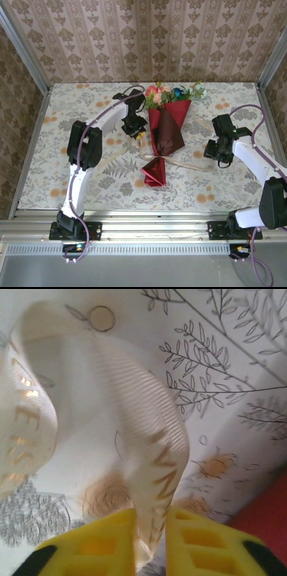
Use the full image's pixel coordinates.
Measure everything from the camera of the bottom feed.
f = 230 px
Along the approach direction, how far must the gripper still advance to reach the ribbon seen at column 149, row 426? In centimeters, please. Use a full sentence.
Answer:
The ribbon seen at column 149, row 426 lies ahead of the gripper tips, along the gripper axis, by 2.3 cm.
